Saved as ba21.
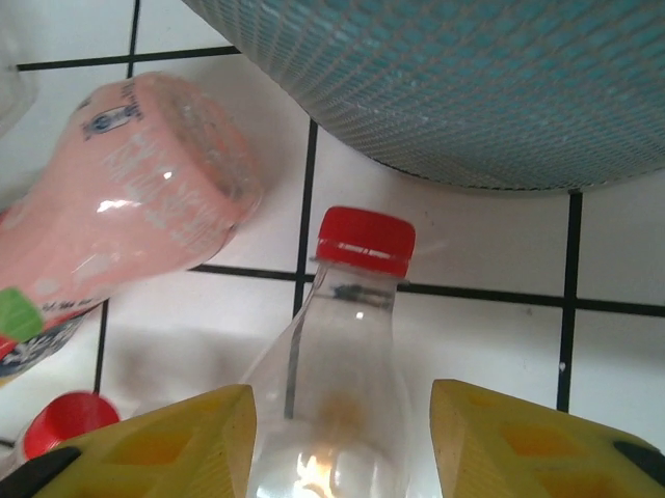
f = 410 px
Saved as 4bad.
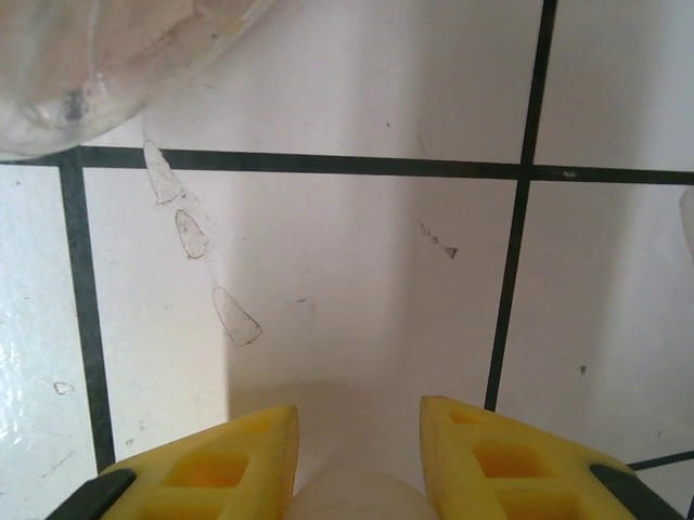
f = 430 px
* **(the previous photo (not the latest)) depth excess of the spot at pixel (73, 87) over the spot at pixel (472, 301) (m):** 0.062
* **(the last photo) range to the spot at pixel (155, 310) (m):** 0.091
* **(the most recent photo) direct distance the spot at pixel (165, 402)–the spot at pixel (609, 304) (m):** 0.124
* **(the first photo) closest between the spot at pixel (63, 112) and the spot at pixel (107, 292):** spot at pixel (107, 292)
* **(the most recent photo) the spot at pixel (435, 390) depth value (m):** 0.117
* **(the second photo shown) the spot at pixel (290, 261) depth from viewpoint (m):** 0.096
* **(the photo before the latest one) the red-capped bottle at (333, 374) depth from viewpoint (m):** 0.151
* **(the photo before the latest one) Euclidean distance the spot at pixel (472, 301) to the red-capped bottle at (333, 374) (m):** 0.058
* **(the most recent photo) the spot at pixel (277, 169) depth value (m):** 0.090
